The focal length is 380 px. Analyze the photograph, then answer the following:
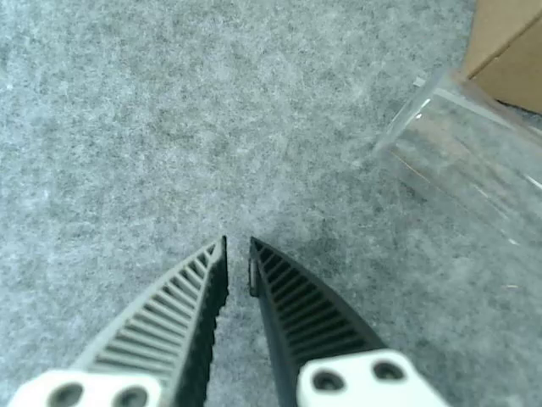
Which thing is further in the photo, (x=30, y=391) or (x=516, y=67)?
(x=516, y=67)

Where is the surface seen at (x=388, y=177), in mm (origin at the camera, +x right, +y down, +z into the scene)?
(46, -12, 148)

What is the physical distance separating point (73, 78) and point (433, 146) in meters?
0.14

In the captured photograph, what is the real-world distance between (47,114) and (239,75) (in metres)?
0.07

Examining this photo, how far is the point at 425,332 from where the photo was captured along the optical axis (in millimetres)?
138

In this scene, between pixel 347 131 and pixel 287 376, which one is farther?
pixel 347 131

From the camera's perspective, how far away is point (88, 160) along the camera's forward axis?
0.471 ft

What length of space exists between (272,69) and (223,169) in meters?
0.05

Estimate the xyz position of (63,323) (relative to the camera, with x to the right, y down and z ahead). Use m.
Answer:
(-0.072, 0.040, 0.133)

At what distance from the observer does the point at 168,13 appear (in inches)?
6.14

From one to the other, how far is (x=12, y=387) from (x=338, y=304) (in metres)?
0.12

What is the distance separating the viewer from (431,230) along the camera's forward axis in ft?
0.48

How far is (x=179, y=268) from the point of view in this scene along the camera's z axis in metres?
0.11

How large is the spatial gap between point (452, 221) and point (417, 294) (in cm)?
3.1

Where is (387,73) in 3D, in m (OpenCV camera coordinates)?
(0.048, -0.055, 0.156)

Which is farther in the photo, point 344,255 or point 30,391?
point 344,255

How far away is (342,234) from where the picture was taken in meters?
0.14

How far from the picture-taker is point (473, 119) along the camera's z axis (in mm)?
154

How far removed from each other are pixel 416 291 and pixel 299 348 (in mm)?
75

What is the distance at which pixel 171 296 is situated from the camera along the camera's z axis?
105 mm

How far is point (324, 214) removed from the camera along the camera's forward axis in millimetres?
144
